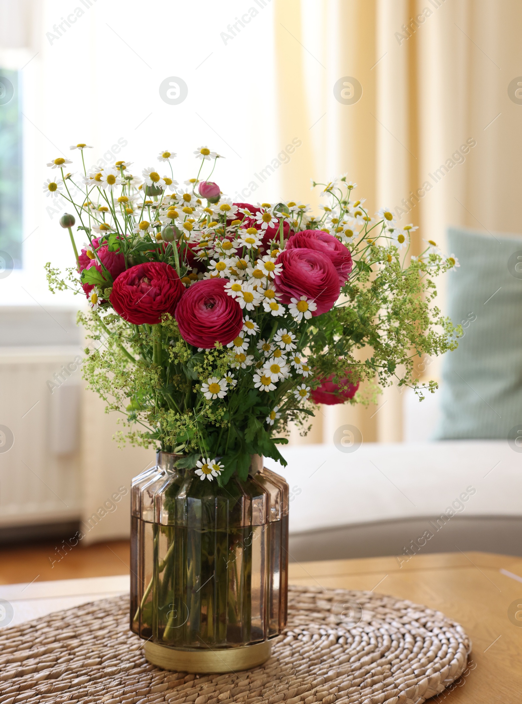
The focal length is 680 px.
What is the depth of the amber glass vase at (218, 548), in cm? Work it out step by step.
Opposite edges: (178, 454), (178, 670)
Real size ≈ 20.3 cm
Size in pixels = 670 − 454 = 216 px
Depth = focal length × real size ÷ size in pixels = 680 × 20.3 ÷ 216 = 63.9 cm
